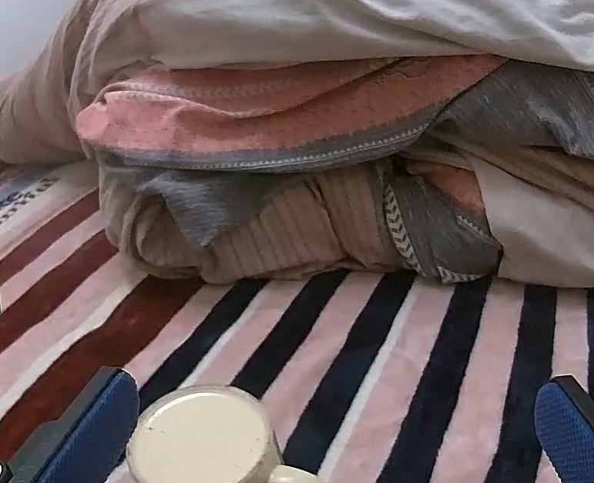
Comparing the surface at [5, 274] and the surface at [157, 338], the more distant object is the surface at [5, 274].
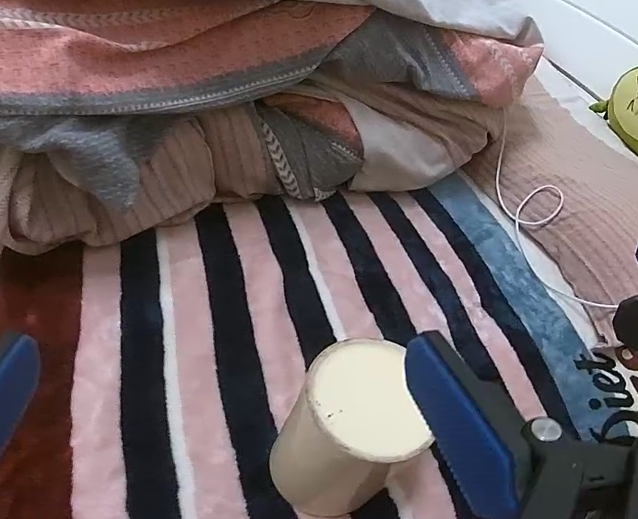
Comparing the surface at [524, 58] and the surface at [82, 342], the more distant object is the surface at [524, 58].
